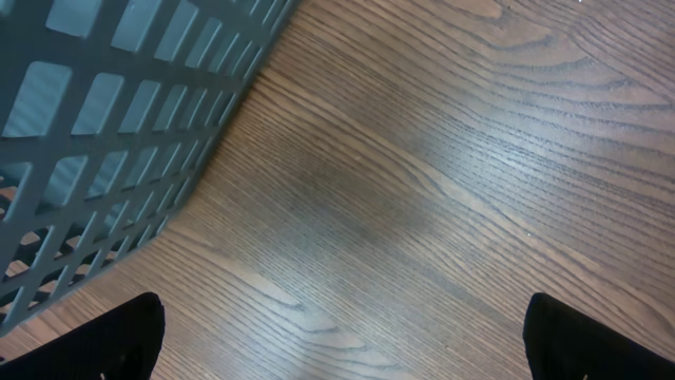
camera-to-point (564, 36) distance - 24.0 cm
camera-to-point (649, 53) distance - 23.4 cm
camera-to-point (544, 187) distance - 25.8 cm
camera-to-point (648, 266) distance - 25.6 cm
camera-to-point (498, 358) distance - 28.6 cm
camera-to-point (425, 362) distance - 29.7 cm
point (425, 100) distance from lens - 26.2 cm
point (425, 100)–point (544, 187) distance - 11.2 cm
